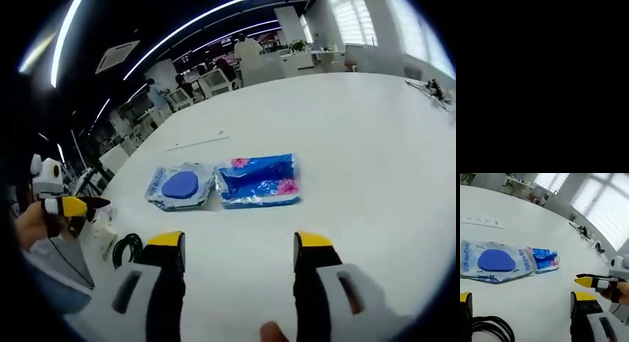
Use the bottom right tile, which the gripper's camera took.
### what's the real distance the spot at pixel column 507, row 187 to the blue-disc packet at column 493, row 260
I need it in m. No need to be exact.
5.06

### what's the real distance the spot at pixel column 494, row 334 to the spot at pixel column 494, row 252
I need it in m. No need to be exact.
0.22

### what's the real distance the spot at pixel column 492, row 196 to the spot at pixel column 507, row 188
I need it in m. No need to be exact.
4.37

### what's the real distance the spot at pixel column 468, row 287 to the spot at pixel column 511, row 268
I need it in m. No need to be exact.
0.13

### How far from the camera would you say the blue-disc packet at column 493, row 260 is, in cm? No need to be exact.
25

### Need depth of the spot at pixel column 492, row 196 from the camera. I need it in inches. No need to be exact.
23

